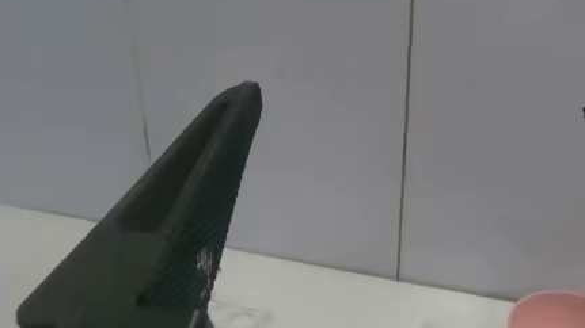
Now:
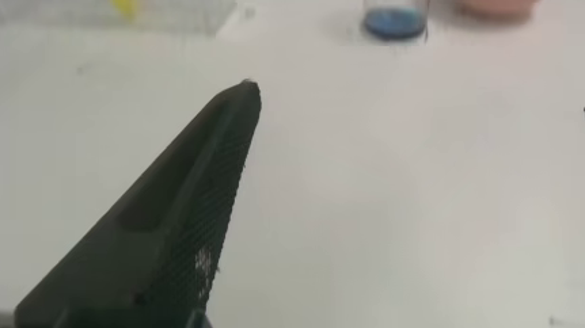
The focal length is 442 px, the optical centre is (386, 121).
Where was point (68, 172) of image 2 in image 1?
out of view
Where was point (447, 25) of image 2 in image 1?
out of view
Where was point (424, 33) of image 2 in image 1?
out of view
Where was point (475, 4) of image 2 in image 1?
out of view
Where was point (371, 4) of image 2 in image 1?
out of view
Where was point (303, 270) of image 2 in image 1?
out of view
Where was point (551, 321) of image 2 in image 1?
out of view
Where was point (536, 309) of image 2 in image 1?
out of view
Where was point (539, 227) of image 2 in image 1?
out of view
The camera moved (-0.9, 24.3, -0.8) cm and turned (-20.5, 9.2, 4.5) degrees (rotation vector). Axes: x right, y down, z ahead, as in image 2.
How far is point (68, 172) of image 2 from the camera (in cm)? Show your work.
In image 1: out of view, so can't triangulate
Depth ≈ 31.5 cm
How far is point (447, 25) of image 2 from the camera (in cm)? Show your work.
In image 1: out of view, so can't triangulate
Depth ≈ 52.9 cm
